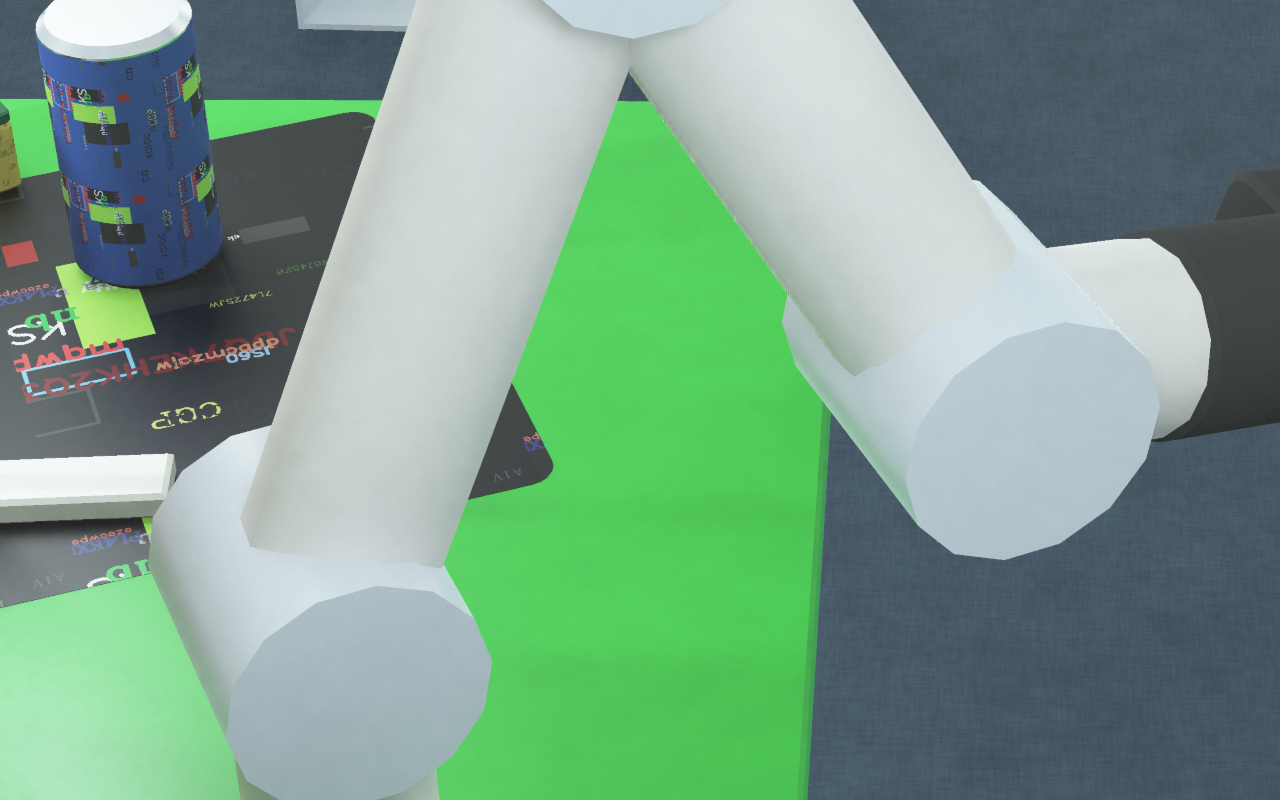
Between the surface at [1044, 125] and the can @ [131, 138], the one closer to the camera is the can @ [131, 138].
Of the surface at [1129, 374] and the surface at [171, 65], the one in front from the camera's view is the surface at [1129, 374].
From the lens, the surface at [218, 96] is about 11 feet away.
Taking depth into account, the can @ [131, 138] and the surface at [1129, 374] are 2 feet apart.
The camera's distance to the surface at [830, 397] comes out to 3 feet.
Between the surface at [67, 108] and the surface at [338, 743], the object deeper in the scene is the surface at [67, 108].
